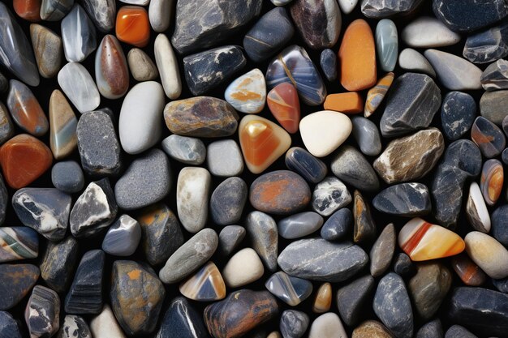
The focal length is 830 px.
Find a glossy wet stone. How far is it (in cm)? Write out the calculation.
Pixel: (322, 259)
Opposite edges: (277, 258), (368, 260)
Size in the image = √((368 − 277)² + (260 − 258)²) = 91 px
Actual size ≈ 5.2 cm
Distance = focal length × actual size / size in the image = 830 × 5.2 / 91 = 47.4 cm
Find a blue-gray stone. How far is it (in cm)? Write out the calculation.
Pixel: (212, 67)
Opposite edges: (186, 80), (243, 53)
Size in the image = √((243 − 186)² + (80 − 53)²) = 63 px
Actual size ≈ 3.6 cm
Distance = focal length × actual size / size in the image = 830 × 3.6 / 63 = 47.4 cm
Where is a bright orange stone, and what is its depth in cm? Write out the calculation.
Pixel: (358, 57)
Opposite edges: (357, 90), (359, 19)
Size in the image = √((359 − 357)² + (90 − 19)²) = 71 px
Actual size ≈ 4.1 cm
Distance = focal length × actual size / size in the image = 830 × 4.1 / 71 = 47.9 cm
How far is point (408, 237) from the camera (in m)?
0.478
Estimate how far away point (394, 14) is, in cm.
47.6
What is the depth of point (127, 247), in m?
0.465
